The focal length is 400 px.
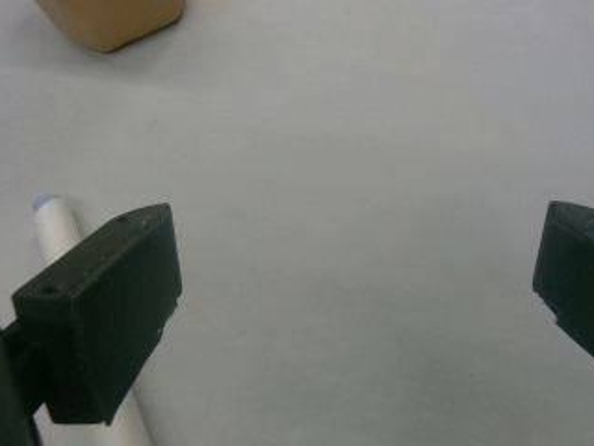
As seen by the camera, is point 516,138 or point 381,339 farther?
point 516,138

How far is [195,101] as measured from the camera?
19.2 centimetres

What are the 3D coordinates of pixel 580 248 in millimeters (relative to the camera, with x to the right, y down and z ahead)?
(56, 5, 76)

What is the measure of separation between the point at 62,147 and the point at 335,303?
137mm

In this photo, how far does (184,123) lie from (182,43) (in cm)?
5.7

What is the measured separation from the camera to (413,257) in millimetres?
143

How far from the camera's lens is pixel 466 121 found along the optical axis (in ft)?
0.57

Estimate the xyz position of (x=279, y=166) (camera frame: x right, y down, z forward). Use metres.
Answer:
(-0.007, -0.023, 0.169)

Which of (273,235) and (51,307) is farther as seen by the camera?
(273,235)

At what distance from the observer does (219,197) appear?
163 mm

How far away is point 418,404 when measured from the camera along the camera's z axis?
0.12 metres

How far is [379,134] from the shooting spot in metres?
0.17

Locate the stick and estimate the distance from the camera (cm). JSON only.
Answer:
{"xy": [56, 227], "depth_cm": 15.9}

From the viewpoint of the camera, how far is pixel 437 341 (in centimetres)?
12.8

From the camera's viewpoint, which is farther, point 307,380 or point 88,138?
point 88,138

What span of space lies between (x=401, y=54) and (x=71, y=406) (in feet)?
0.64

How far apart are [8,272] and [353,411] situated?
13.1cm

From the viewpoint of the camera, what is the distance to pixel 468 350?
12.5 centimetres
